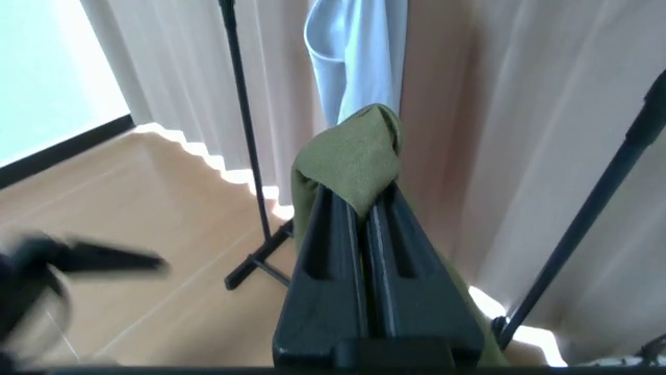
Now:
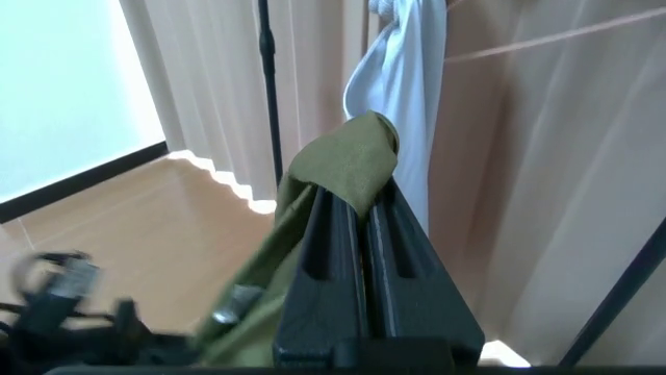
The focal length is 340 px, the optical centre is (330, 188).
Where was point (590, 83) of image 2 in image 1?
[555, 18]
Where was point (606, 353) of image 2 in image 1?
[571, 289]
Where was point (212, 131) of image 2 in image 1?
[178, 99]
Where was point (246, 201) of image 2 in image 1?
[218, 171]
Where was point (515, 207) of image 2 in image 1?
[485, 154]
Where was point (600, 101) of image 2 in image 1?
[565, 36]
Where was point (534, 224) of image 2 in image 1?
[504, 169]
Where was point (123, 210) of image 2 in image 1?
[90, 188]
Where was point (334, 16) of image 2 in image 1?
out of view
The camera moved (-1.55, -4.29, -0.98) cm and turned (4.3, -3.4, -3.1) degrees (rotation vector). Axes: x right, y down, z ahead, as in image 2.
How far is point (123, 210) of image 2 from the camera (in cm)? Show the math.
Match in image 1: (90, 188)
Lens distortion: small
Corrected for the turn = (90, 188) rotated by (-4.3, 3.4, 3.1) degrees = (118, 201)
Shift in y = 201 - 210 = -9 px, too small to triangulate
Depth ~ 151.8 cm
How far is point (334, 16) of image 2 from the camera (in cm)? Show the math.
Match in image 1: out of view, so can't triangulate
Depth ~ 70.5 cm
